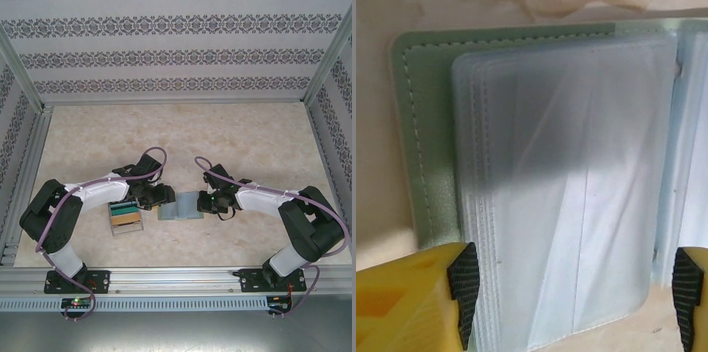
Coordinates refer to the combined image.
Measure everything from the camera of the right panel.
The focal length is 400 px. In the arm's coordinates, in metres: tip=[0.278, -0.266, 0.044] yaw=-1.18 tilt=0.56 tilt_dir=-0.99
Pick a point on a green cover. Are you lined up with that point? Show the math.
Green cover: at (419, 136)
Going straight down, the gripper lands at: (535, 217)
Offset right in the image ~ -0.027 m
Offset up in the image ~ 0.027 m
Image right, in the arm's axes = (cos(yaw), sin(yaw)) = (cos(-1.18), sin(-1.18)) = (0.381, -0.925)
Image up, in the arm's axes = (-sin(yaw), cos(yaw)) = (0.925, 0.381)
Move = offset right * image right + offset up * image up = -0.027 * (0.381, -0.925) + 0.027 * (0.925, 0.381) = (0.015, 0.035) m
New position = tip + move = (0.278, -0.266) + (0.015, 0.035) = (0.293, -0.231) m
Length of the move = sqrt(0.015**2 + 0.035**2) = 0.038 m
Lined up (within 0.02 m)? 0.038 >= 0.02, so no
